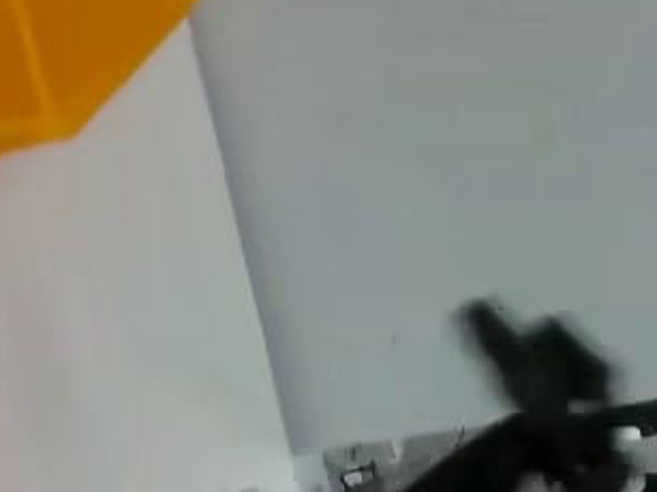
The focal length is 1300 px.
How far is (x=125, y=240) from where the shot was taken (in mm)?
623

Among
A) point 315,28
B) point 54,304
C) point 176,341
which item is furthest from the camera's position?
point 315,28

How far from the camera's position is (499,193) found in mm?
731

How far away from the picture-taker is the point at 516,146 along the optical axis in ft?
2.380

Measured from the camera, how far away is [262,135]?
30.21 inches

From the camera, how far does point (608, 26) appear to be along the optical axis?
0.704m

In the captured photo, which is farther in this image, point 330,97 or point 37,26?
point 330,97

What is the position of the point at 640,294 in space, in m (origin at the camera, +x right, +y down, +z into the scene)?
(0.173, 0.026, 0.715)

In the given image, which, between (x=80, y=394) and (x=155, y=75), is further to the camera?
(x=155, y=75)

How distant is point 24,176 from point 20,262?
0.131 ft

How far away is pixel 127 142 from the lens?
25.57 inches

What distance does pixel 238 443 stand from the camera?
0.696 m

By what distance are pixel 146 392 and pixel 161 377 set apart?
19 millimetres

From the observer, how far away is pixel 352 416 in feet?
2.537

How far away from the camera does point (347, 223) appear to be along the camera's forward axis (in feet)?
2.489

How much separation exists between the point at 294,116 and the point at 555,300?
184 millimetres

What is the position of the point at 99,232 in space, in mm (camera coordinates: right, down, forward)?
(-104, -6, 602)

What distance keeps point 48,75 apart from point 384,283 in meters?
0.335

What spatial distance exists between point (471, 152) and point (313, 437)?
0.645 feet

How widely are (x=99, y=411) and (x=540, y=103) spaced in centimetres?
30.4

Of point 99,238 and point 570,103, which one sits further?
point 570,103

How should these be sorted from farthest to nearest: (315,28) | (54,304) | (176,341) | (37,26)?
(315,28)
(176,341)
(54,304)
(37,26)

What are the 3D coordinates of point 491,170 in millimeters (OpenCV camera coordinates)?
(91, -42, 731)
